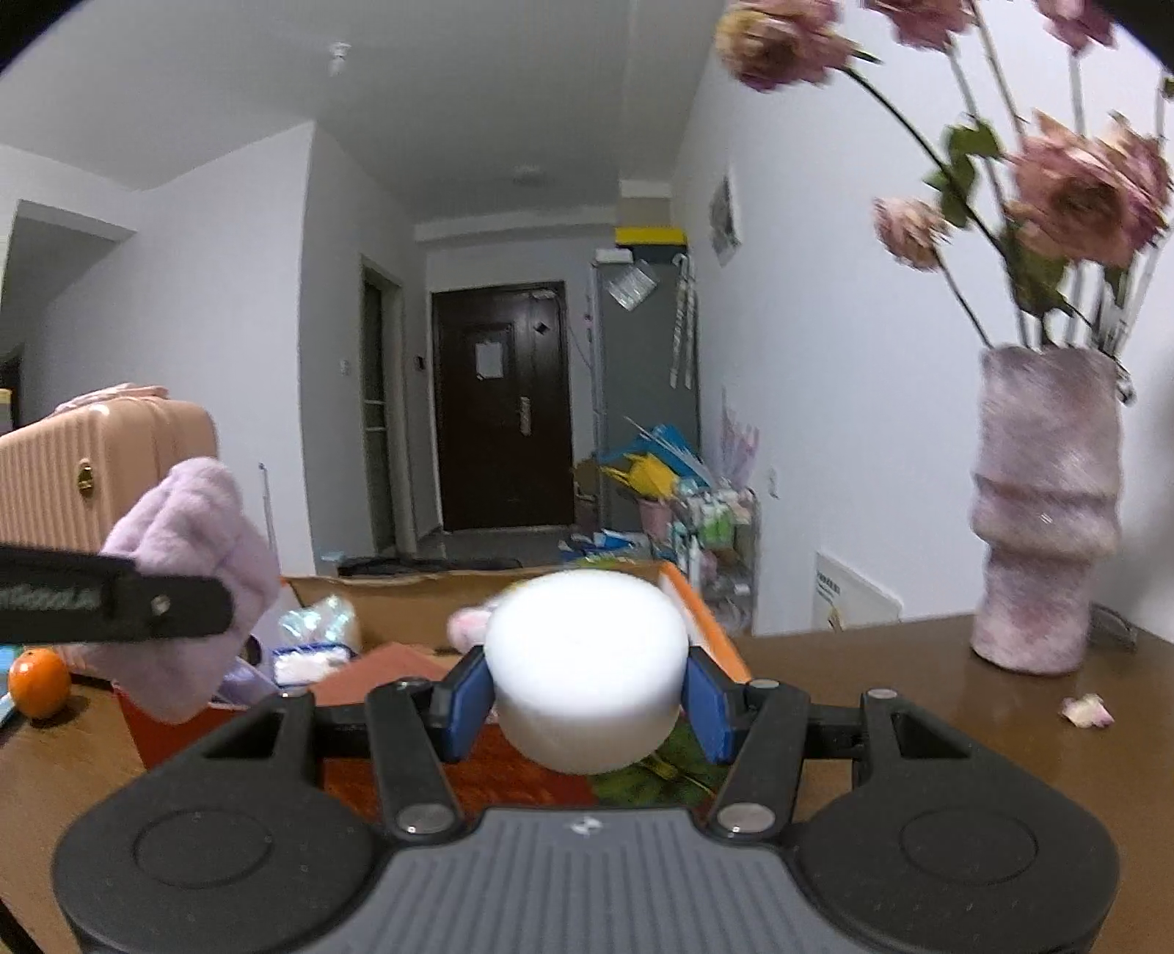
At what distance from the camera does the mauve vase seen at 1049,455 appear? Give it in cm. 26.9 cm.
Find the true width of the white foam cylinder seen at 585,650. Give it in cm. 4.8 cm.
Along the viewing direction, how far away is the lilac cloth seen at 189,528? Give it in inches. 5.8 in.
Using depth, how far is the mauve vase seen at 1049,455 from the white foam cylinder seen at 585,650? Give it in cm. 35.2 cm.
